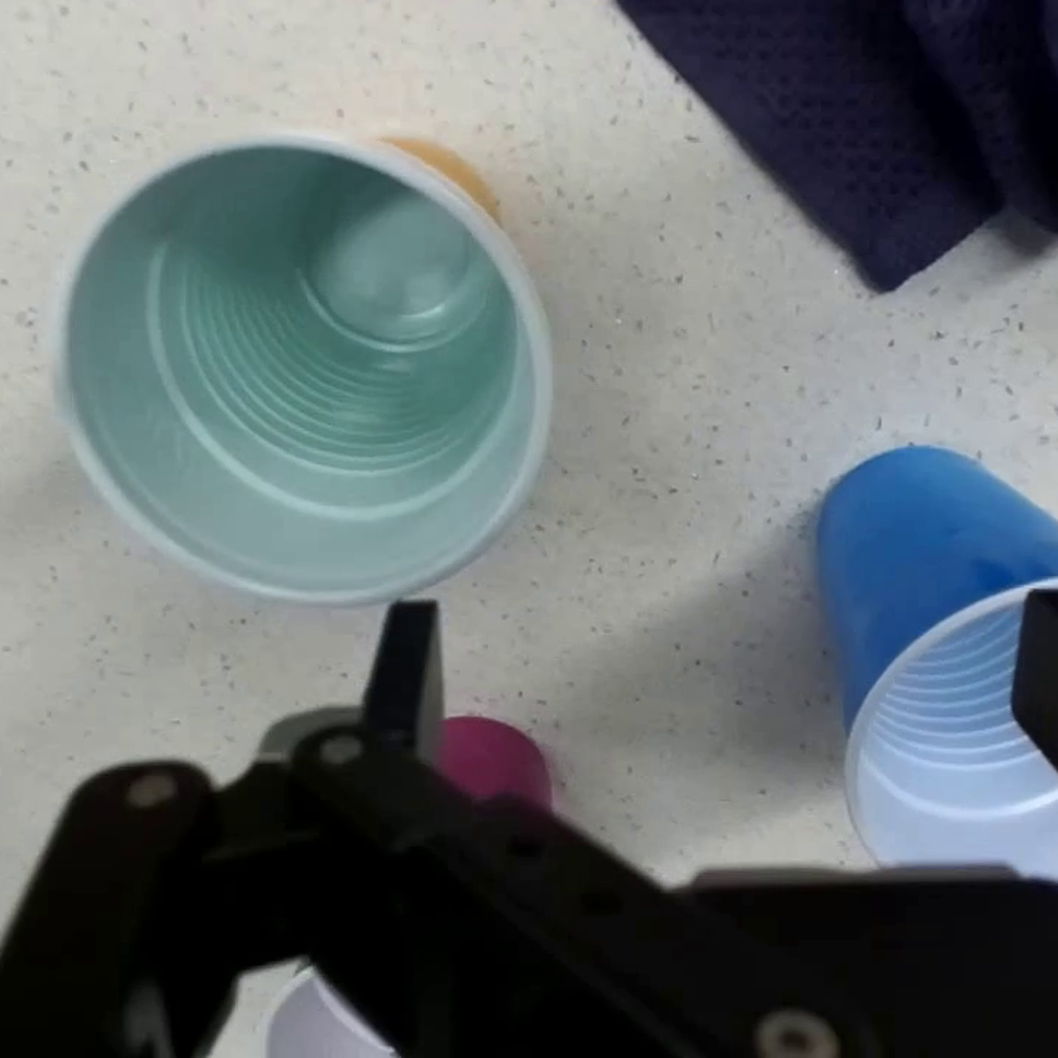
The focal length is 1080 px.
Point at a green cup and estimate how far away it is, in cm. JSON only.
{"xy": [306, 343], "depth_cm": 28.4}
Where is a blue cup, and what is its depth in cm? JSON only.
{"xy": [939, 545], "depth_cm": 25.3}
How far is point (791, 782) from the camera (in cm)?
38.6
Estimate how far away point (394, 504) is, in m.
0.236
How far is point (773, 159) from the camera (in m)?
0.291
